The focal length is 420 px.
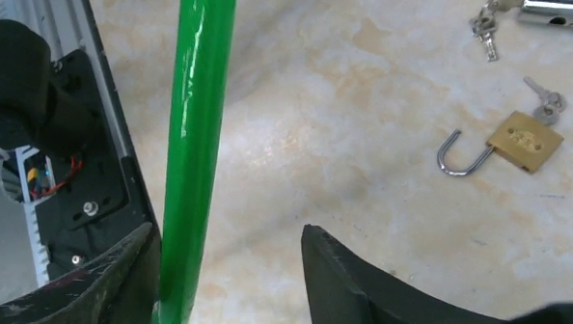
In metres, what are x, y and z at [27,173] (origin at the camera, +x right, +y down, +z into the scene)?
(-0.277, 0.012, 0.420)

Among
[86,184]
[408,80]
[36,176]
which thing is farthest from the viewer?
[36,176]

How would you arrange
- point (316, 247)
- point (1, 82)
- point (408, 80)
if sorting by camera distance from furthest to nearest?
point (408, 80) > point (1, 82) > point (316, 247)

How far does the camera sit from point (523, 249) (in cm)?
29.8

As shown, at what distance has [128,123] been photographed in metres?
0.411

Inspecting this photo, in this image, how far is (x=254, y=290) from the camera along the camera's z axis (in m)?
0.331

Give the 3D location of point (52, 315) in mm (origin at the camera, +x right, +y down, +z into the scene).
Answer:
(-39, 26, 65)

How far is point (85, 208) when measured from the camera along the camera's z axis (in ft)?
1.230

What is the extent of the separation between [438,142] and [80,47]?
1.286 ft

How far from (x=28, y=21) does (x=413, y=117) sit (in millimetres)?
469

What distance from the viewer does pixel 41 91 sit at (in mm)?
315

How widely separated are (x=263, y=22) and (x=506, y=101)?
0.221 metres

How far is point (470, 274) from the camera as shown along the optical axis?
0.984ft

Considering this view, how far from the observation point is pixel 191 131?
103 millimetres

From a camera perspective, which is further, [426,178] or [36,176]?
[36,176]

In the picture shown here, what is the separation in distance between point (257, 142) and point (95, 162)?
0.541 feet

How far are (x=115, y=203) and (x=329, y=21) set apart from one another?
259 millimetres

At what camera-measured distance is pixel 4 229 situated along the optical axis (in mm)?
404

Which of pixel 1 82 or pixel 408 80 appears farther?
pixel 408 80

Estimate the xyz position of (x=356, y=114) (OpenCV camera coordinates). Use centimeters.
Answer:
(5.7, -3.9, 35.6)

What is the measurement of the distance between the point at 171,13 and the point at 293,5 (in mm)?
135

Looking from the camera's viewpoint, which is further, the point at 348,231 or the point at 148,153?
the point at 148,153

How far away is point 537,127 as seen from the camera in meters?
0.310
